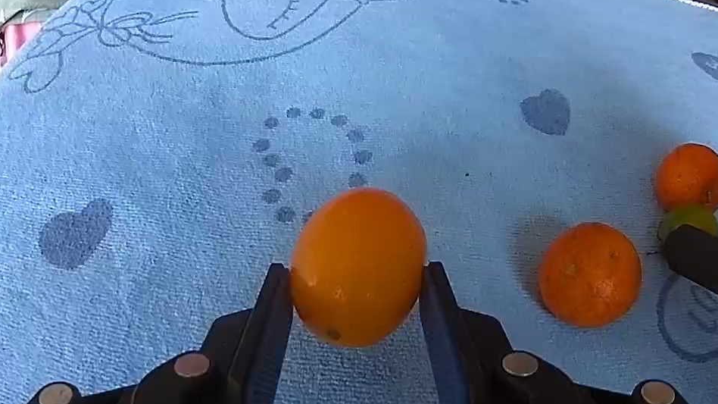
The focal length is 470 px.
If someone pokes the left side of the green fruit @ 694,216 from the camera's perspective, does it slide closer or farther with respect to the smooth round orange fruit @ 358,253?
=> Farther
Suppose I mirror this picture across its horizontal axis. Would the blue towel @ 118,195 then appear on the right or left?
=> Left
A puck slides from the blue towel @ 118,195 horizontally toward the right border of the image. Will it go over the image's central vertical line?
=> Yes
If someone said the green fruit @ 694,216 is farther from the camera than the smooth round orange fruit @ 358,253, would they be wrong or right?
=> Right
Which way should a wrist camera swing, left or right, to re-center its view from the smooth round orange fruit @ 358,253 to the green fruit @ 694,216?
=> Right
